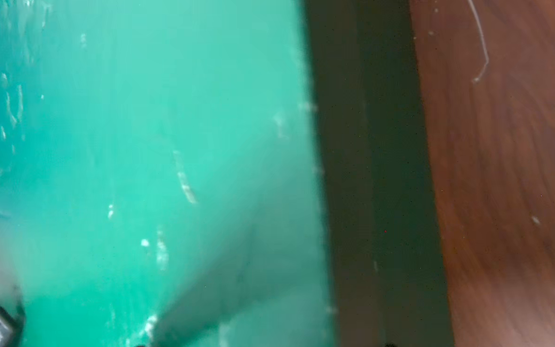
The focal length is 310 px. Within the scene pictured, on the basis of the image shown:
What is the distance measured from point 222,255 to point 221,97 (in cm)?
3.2

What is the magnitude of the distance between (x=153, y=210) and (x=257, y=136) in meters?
0.037

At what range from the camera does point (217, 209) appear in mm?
69

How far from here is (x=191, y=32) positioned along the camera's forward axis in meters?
0.073

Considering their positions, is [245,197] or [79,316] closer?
[245,197]

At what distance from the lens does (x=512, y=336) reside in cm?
12.2

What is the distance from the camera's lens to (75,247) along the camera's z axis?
11.0cm

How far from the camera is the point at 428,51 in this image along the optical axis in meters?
0.140

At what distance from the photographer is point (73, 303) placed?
11.1 cm

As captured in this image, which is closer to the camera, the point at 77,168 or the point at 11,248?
the point at 77,168

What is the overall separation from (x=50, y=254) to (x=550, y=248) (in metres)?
0.189

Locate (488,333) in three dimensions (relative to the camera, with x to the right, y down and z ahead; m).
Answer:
(0.085, 0.060, 0.127)

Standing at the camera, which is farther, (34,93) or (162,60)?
(34,93)

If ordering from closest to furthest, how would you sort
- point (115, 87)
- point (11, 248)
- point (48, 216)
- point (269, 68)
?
point (269, 68) < point (115, 87) < point (48, 216) < point (11, 248)

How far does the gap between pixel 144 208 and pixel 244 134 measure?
0.126 ft

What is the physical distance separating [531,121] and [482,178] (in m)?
0.024

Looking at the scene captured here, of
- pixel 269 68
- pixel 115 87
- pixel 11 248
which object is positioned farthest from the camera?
pixel 11 248

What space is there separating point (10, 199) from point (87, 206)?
8.6 cm

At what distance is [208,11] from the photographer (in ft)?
0.230

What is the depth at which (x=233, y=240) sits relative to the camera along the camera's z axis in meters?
0.067

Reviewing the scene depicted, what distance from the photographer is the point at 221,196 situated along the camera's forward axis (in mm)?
69

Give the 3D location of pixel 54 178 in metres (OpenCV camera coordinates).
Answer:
(-0.086, 0.002, 0.120)

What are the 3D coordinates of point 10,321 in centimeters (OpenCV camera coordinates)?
(-13.1, 6.8, 14.8)
